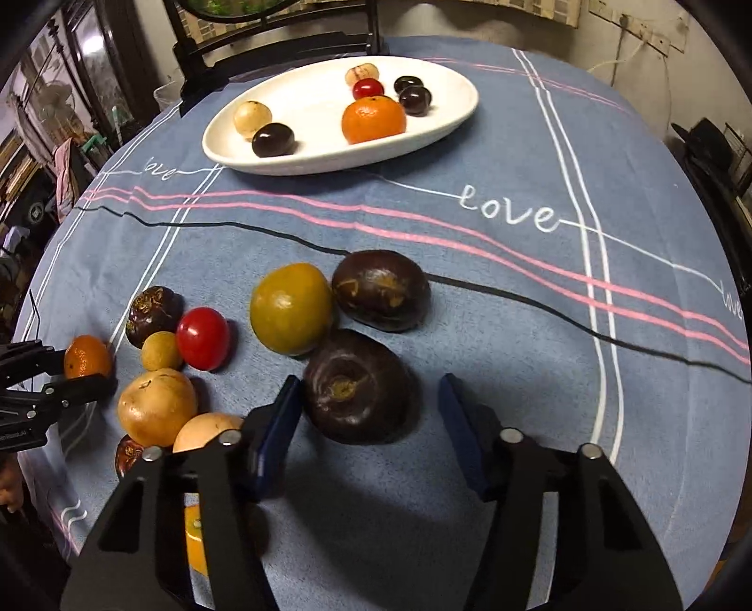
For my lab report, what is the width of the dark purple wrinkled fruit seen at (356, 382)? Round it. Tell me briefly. Around 4 cm, I'd say.
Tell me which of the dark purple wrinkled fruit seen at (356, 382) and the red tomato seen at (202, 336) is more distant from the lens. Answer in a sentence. The red tomato is farther.
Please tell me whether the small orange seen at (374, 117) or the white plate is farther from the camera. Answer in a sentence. The white plate is farther.
